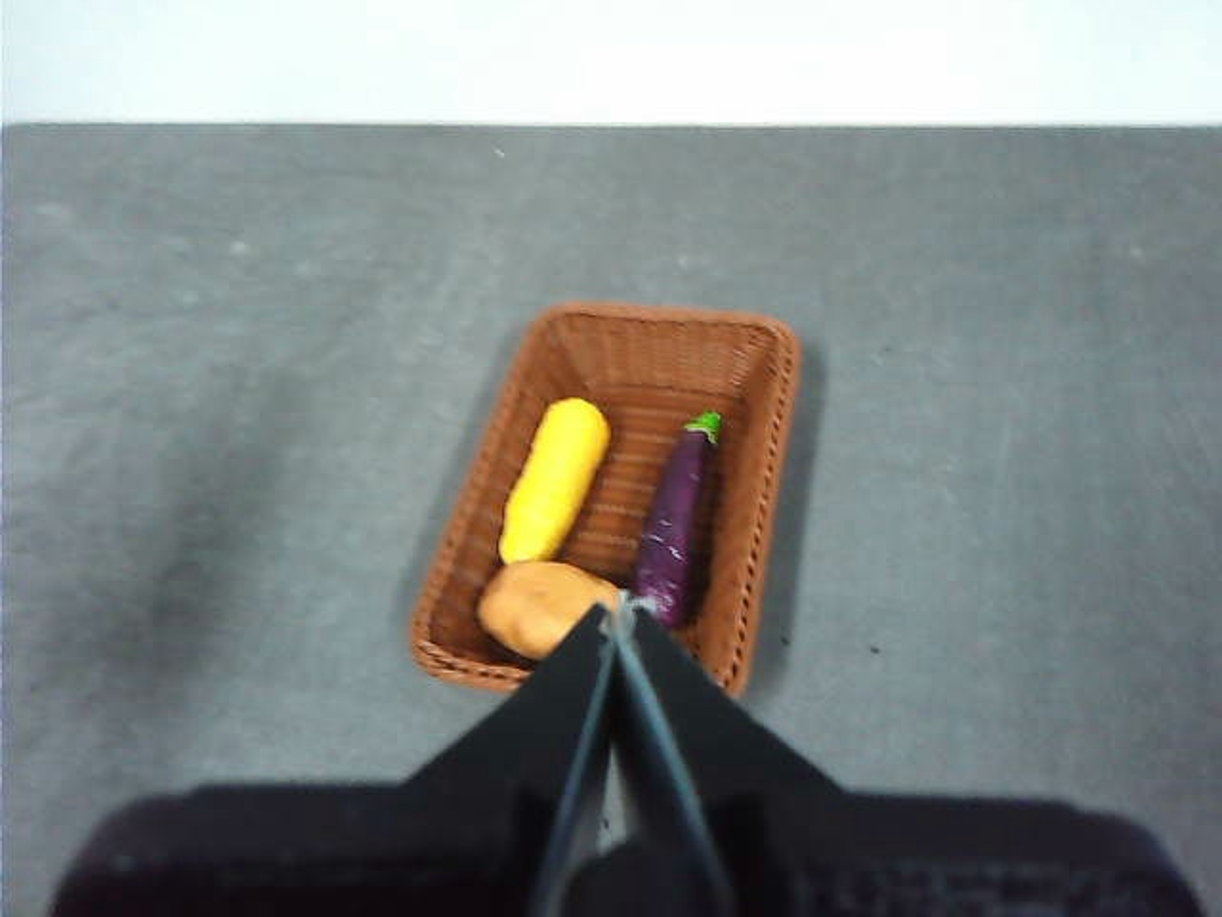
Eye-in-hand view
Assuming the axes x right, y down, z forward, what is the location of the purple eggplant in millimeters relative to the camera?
(22, 59, 512)
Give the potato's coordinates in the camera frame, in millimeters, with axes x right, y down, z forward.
(-53, 82, 481)
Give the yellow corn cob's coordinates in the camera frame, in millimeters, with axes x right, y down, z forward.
(-37, -11, 562)
